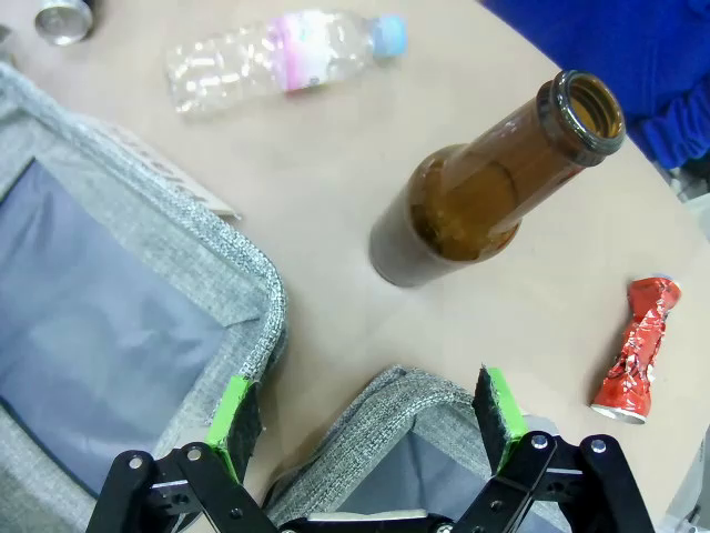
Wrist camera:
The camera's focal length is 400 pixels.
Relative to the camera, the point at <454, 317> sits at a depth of 0.28 m.
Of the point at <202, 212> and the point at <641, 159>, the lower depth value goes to the point at <202, 212>.
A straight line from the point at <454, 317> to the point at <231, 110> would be 0.22 m long.
